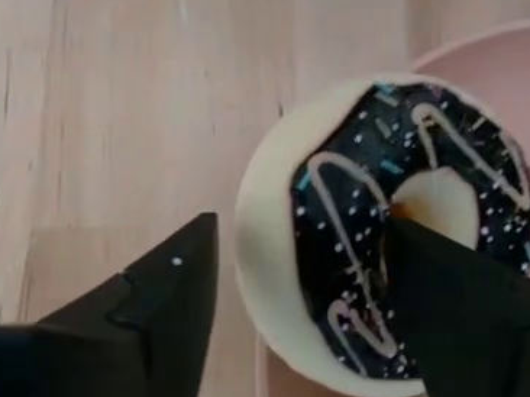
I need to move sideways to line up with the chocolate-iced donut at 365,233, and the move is 12mm right.
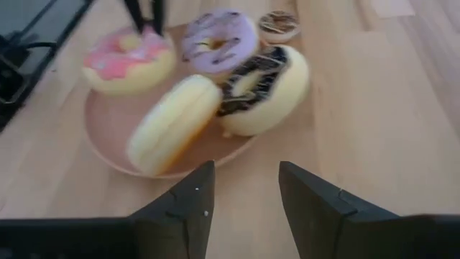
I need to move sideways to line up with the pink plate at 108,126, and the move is 128mm left.
